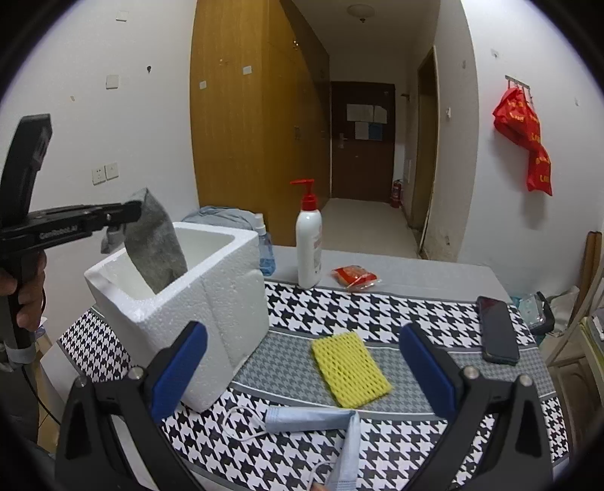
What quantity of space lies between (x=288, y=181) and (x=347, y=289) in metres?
1.617

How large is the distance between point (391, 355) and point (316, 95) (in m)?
2.915

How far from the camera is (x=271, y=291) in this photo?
438mm

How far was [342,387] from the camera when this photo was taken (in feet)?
0.783

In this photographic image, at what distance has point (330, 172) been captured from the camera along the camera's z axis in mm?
3712

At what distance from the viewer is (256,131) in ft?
4.218

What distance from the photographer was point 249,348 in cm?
29.3

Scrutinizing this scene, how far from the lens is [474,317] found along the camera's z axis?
1.091 feet

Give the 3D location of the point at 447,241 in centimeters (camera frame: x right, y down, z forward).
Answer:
(101.7, -11.1, 139.4)

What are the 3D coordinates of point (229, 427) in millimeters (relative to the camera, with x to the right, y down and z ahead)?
(-83, 195, 201)

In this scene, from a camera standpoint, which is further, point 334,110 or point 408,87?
point 334,110

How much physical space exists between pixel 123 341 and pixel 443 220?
186.5 cm

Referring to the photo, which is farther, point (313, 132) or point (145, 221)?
point (313, 132)

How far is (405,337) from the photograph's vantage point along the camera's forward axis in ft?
0.328

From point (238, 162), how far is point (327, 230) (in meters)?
1.479

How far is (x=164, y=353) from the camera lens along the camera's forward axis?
7.7 cm

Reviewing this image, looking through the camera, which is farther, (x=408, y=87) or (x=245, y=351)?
(x=408, y=87)

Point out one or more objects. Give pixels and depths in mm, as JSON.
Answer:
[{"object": "foam box", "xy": [211, 302], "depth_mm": 210}]
